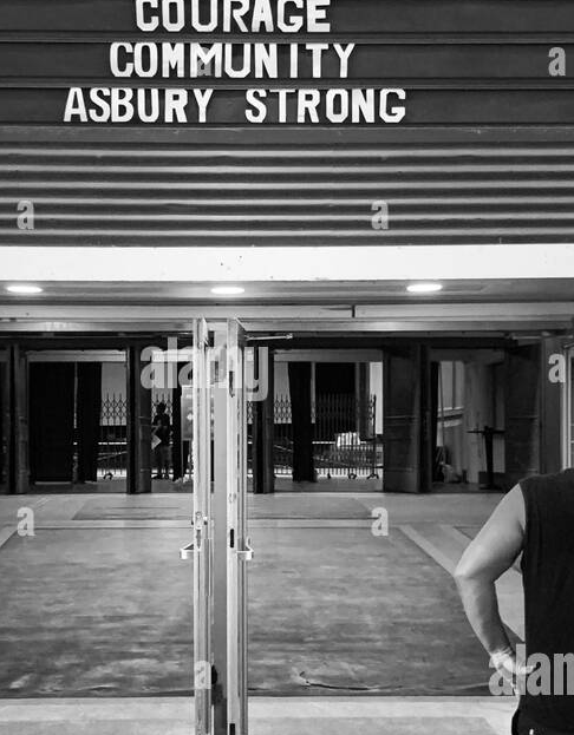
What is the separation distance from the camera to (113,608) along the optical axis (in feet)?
33.9

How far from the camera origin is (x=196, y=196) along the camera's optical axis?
5432mm

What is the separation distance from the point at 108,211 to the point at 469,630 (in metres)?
5.85

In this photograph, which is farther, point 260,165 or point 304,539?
point 304,539

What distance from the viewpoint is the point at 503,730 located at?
21.6ft

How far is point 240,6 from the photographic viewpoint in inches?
215

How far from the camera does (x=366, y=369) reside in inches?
1094

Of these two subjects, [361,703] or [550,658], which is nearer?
[550,658]

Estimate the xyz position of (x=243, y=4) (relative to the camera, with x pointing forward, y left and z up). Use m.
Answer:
(5.46, 0.23, 1.87)

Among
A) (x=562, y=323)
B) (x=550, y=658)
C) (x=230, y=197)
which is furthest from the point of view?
(x=562, y=323)

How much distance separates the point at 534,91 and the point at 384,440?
16359mm

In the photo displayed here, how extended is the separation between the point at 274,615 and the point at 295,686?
2.42m

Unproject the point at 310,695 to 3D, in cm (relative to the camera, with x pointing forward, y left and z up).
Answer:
(745, -16, -239)

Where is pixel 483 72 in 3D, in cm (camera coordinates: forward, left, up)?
(560, -101, 153)

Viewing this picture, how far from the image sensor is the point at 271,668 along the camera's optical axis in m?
8.18

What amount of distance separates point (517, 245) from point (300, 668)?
4177 millimetres

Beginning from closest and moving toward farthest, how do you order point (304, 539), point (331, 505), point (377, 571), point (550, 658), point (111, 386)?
point (550, 658) → point (377, 571) → point (304, 539) → point (331, 505) → point (111, 386)

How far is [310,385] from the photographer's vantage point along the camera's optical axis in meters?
24.5

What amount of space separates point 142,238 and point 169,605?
5.91 metres

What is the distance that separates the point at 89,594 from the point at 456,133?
23.6ft

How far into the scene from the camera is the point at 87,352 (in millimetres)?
20575

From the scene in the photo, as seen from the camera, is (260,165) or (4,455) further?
(4,455)

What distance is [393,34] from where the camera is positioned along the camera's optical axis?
18.2ft
